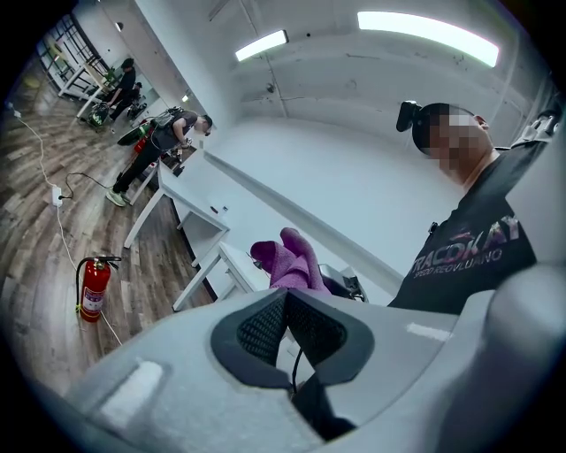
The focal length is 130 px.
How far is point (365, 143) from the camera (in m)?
1.463
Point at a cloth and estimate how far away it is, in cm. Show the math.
Pixel: (287, 263)
Endpoints: (270, 280), (315, 256)
Apparent size = √((315 - 270)² + (280 - 256)²) = 51 px
Actual size ≈ 6.2 cm
Depth = focal length × actual size / apparent size = 130 × 6.2 / 51 = 15.8 cm
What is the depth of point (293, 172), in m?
1.552
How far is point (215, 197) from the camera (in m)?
1.943
